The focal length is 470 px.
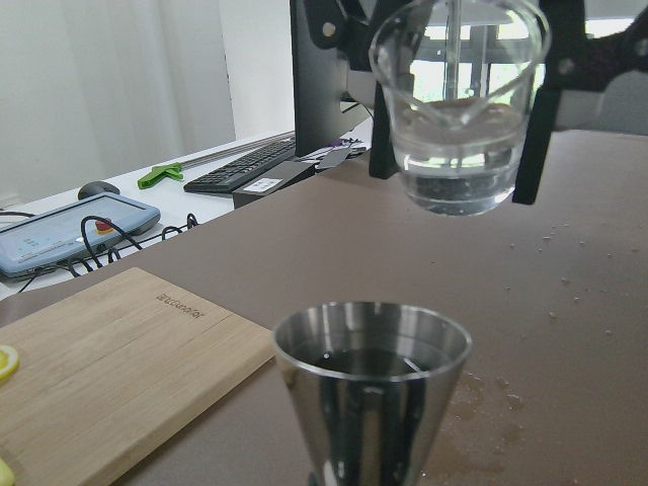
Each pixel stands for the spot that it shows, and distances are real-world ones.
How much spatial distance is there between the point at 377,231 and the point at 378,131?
496 mm

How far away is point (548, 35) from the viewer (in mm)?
126

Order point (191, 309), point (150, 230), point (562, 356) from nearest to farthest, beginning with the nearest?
point (562, 356) → point (191, 309) → point (150, 230)

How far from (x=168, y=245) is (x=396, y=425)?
575 mm

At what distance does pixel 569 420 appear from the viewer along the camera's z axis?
1.131 feet

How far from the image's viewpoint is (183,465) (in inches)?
12.85

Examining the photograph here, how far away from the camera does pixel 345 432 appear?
0.13 m

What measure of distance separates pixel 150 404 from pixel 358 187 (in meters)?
0.56

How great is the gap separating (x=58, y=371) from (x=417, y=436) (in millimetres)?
365

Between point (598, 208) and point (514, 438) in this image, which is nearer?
point (514, 438)

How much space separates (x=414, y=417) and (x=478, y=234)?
1.776 feet

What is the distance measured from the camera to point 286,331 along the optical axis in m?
0.14

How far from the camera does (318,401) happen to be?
127 mm

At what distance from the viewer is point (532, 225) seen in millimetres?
655

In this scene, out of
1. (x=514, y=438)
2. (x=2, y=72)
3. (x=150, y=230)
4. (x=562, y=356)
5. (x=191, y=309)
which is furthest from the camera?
(x=2, y=72)

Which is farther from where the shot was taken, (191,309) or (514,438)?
(191,309)

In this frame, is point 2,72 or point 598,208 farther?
point 2,72

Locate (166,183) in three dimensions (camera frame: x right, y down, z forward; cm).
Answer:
(-41.1, -16.1, 122.7)

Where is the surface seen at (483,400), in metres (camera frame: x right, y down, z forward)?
(0.124, 0.121, 0.367)

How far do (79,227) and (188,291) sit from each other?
50.8 cm

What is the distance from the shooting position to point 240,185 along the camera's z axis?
1.13m

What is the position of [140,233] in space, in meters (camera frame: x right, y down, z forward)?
(-0.365, -0.024, 0.933)

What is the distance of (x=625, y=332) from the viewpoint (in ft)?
1.42
